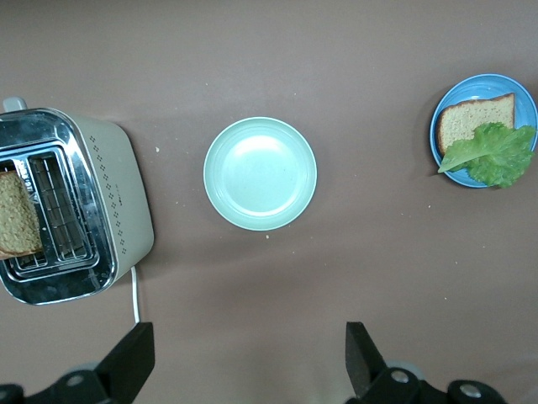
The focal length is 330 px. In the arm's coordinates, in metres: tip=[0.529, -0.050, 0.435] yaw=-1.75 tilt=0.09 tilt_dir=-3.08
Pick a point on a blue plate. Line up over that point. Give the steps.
Blue plate: pixel (261, 172)
Spot straight below the gripper: (260, 198)
Offset right in the picture ≈ 0.001 m
Offset up in the picture ≈ 0.046 m
Picture right, in the arm's axes = (cos(yaw), sin(yaw)) = (cos(-1.75), sin(-1.75)) = (-0.178, -0.984)
Picture up, in the arm's axes = (-sin(yaw), cos(yaw)) = (0.984, -0.178)
Move = offset right · picture right + offset up · picture up = 0.001 · (-0.178, -0.984) + 0.046 · (0.984, -0.178) = (0.045, -0.009) m
Target = tip + move = (0.529, -0.050) + (0.045, -0.009) = (0.574, -0.059) m
Distance to move = √(0.045² + (-0.009)²) = 0.046 m
Already lined up (within 0.02 m)? 0.046 ≥ 0.02, so no
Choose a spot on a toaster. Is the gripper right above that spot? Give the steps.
Toaster: pixel (73, 162)
Spot straight below the gripper: (260, 198)
Offset right in the picture ≈ -0.229 m
Offset up in the picture ≈ 0.077 m
Picture right, in the arm's axes = (cos(yaw), sin(yaw)) = (cos(-1.75), sin(-1.75)) = (-0.178, -0.984)
Picture up, in the arm's axes = (-sin(yaw), cos(yaw)) = (0.984, -0.178)
Move = offset right · picture right + offset up · picture up = -0.229 · (-0.178, -0.984) + 0.077 · (0.984, -0.178) = (0.117, 0.212) m
Target = tip + move = (0.529, -0.050) + (0.117, 0.212) = (0.646, 0.162) m
Distance to move = √(0.117² + 0.212²) = 0.242 m
Lined up (within 0.02 m)? 0.242 ≥ 0.02, so no
